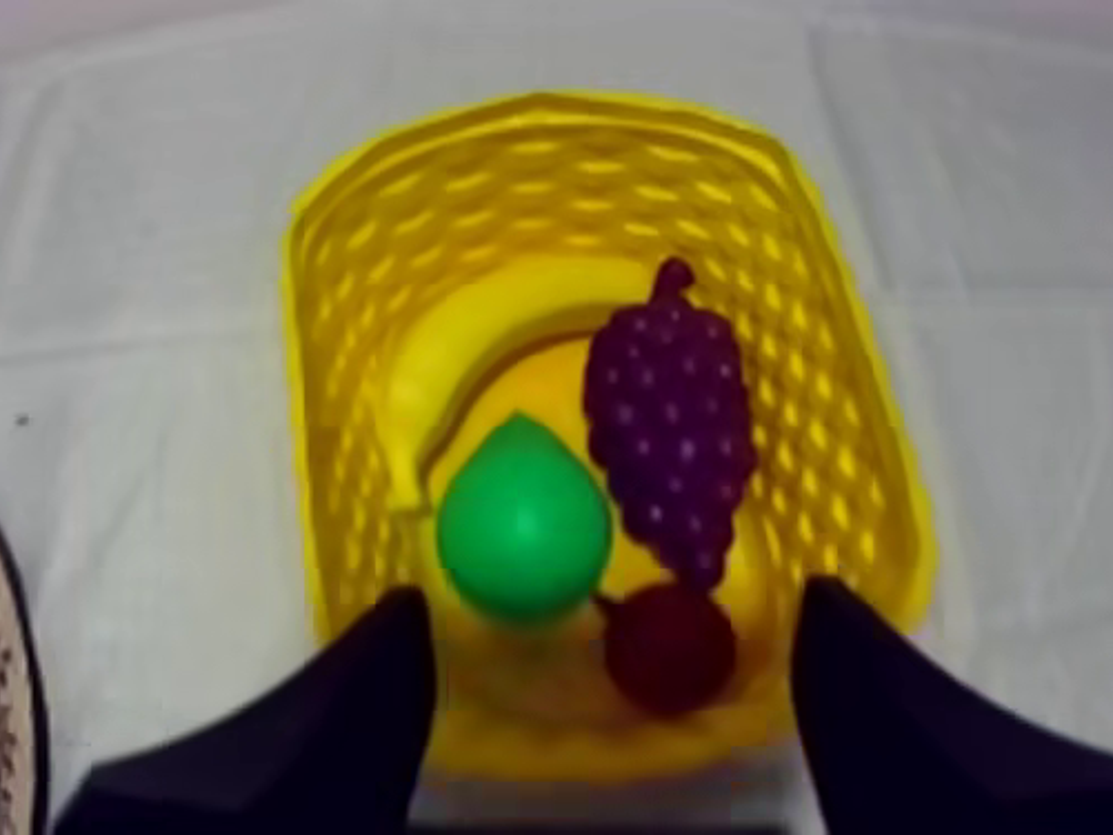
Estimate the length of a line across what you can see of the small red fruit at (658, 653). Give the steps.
Real size: about 4.3 cm
Edge pixels: (610, 671), (731, 626)
Size in the image = sqrt((731 - 610)^2 + (671 - 626)^2) = 129 px
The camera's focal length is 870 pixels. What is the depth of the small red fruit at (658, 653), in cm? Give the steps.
Distance from the camera = focal length * real size / size in the image = 870 * 4.3 / 129 = 29.0 cm
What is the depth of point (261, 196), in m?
0.373
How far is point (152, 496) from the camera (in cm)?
31.4
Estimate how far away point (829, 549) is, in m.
0.298
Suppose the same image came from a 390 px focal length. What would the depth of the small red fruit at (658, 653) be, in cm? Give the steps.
Distance from the camera = focal length * real size / size in the image = 390 * 4.3 / 129 = 13.0 cm
